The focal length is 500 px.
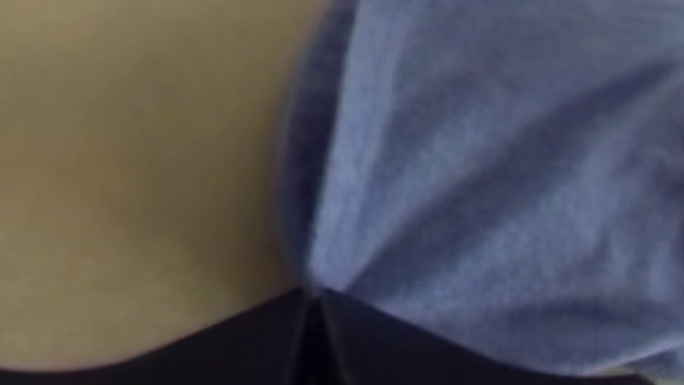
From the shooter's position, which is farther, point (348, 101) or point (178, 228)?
point (348, 101)

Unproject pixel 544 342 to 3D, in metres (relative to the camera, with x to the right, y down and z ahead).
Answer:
(0.064, 0.047, 0.142)

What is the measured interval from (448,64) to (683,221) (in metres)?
0.121

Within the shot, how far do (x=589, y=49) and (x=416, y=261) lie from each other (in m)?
0.135

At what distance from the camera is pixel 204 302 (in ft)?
0.435

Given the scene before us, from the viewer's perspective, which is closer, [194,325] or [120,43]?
[194,325]

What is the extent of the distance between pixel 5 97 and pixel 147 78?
0.054 meters

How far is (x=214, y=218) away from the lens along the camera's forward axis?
0.142 m

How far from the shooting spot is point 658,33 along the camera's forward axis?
0.722ft

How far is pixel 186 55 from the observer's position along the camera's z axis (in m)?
0.161

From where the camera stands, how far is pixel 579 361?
0.138m

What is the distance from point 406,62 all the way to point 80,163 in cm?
11.9

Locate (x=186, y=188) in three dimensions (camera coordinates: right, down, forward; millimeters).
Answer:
(-46, -1, 144)

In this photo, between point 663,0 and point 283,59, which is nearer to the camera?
point 283,59

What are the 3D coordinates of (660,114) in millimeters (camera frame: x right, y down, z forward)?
(148, -34, 195)

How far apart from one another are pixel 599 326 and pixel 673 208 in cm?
7.1

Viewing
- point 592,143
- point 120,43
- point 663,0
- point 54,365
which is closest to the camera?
point 54,365

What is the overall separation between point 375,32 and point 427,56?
0.85 inches

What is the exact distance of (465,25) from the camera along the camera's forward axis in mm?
191

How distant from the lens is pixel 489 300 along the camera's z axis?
0.482 feet

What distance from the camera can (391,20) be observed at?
18.4 centimetres

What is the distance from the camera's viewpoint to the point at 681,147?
0.190m

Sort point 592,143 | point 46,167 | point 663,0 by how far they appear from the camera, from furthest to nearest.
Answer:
point 663,0
point 592,143
point 46,167
